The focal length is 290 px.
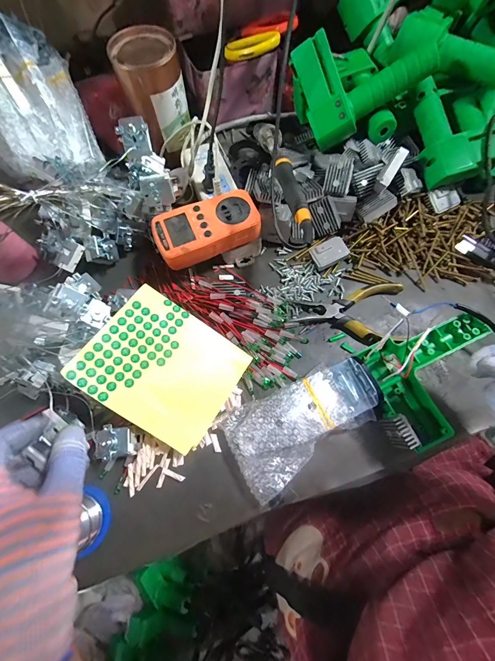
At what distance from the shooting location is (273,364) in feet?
1.148

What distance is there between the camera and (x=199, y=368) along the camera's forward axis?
331mm

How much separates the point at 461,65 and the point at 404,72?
11.0cm

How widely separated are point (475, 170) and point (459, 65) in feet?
0.487

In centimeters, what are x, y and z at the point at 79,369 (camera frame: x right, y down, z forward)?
(-16.7, 3.9, 28.7)

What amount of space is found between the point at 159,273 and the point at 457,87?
1.570 feet

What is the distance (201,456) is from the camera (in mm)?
322

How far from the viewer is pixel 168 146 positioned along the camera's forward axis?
1.424 ft

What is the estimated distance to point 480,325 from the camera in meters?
0.332

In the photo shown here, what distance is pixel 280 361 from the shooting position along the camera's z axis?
35.4 cm

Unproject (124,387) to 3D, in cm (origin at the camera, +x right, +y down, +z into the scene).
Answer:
(-12.7, 5.9, 29.9)

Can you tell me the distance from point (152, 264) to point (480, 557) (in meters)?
0.464

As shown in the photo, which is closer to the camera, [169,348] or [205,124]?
[169,348]

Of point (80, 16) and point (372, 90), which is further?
point (80, 16)

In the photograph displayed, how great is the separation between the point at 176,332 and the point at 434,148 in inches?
15.65

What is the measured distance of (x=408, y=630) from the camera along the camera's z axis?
0.696 feet

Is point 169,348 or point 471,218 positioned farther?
point 471,218

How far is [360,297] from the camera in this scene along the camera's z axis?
14.76 inches

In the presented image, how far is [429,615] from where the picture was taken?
21.6cm

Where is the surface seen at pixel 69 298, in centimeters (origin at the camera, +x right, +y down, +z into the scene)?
(-19.3, -3.5, 31.3)

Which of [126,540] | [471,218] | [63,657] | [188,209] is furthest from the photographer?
[471,218]

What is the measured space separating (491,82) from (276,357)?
458 mm

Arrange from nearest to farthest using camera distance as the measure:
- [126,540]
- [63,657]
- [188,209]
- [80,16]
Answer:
1. [63,657]
2. [126,540]
3. [188,209]
4. [80,16]
